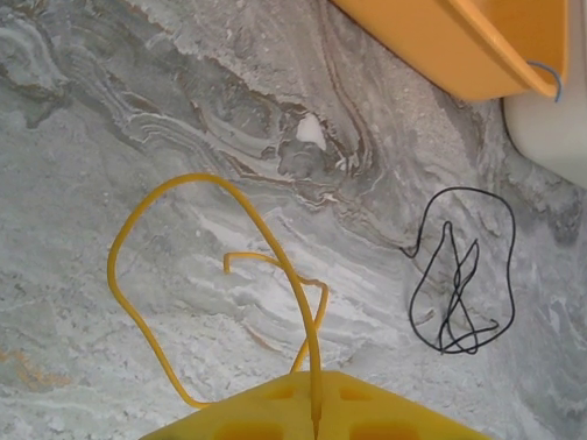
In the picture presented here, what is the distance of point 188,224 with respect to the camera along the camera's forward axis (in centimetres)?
19.4

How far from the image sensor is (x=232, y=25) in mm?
219

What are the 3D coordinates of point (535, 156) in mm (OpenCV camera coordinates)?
(224, -59, 415)

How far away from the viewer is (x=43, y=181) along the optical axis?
0.159m

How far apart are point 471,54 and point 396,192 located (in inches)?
3.66

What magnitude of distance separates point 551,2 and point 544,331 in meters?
0.294

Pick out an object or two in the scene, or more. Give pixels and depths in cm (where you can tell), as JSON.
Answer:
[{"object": "table", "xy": [70, 86], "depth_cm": 16.8}, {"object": "tan-yellow cable", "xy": [207, 177]}]

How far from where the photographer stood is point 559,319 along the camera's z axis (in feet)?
1.517

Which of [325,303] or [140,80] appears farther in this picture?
[325,303]

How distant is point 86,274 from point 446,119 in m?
0.279

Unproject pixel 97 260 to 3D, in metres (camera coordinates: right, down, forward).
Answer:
(-0.072, 0.015, 0.168)

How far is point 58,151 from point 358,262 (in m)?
0.163

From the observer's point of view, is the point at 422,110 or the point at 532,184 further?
the point at 532,184

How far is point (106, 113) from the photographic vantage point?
6.92 inches

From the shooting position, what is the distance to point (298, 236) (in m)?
0.234

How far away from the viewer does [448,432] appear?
0.214ft

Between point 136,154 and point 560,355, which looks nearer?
point 136,154

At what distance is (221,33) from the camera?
0.215 meters
